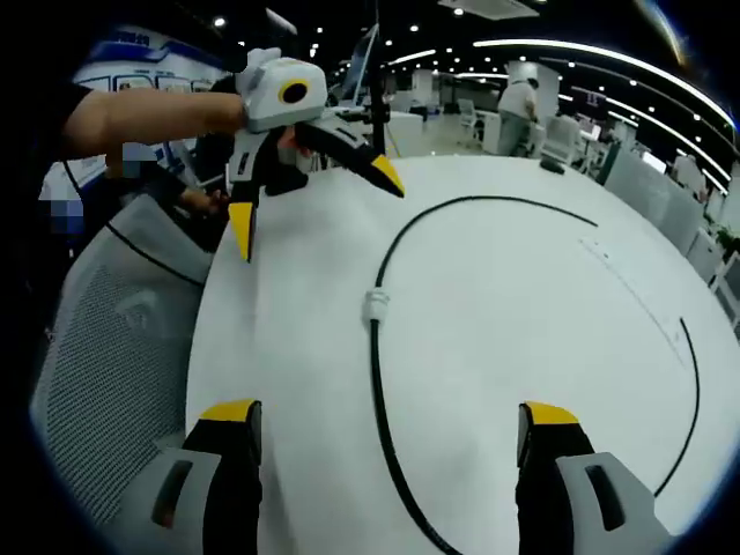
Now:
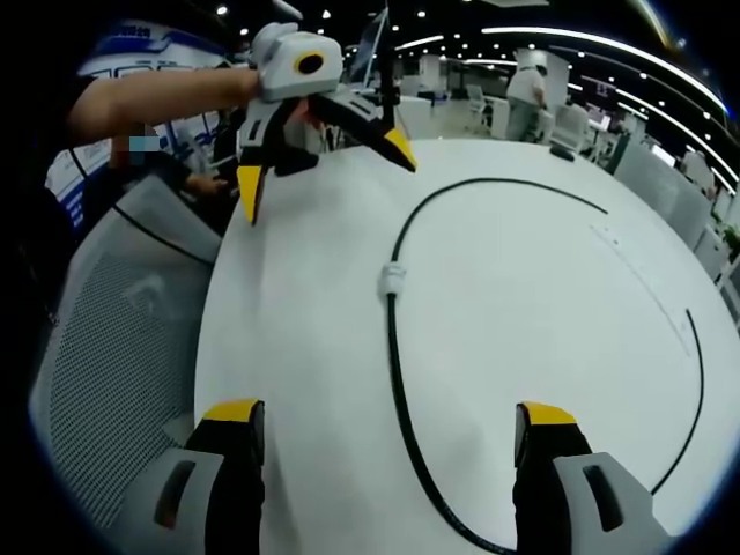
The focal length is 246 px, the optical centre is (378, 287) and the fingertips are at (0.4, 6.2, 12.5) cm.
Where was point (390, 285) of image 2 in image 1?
[374, 311]
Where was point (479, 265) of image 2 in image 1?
[466, 286]
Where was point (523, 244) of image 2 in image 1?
[511, 263]
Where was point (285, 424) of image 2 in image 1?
[281, 433]
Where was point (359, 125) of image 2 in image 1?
[345, 152]
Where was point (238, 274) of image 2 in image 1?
[228, 295]
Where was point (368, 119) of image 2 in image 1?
[354, 146]
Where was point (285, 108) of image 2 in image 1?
[271, 136]
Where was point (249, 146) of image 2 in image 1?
[238, 181]
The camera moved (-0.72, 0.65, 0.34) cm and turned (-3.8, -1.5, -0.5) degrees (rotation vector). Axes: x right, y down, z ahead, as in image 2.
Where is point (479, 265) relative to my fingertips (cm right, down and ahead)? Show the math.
In image 1: (466, 286)
Lens distortion: small
With the camera's turn undone = (466, 286) rotated by (3.8, 1.5, 0.5) degrees = (474, 270)
Disparity in x = 474 - 479 = -5 px, too small to triangulate
Depth by eye ~ 24.0 cm
Right of the camera ~ 10.4 cm
Down from the camera ~ -2.3 cm
From the fingertips = (right, down, depth) - fingertips = (10.4, -2.3, 24.0) - (0.4, 6.2, 12.5) = (10.0, -8.5, 11.5) cm
Would closing now pinch that exact spot? no
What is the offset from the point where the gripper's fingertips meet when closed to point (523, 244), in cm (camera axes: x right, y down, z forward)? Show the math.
In image 1: (511, 263)
Lens distortion: too large to triangulate
Depth by eye ~ 26.1 cm
Right of the camera ~ 17.7 cm
Down from the camera ~ -5.3 cm
From the fingertips = (right, down, depth) - fingertips = (17.7, -5.3, 26.1) - (0.4, 6.2, 12.5) = (17.3, -11.5, 13.6) cm
Would closing now pinch that exact spot? no
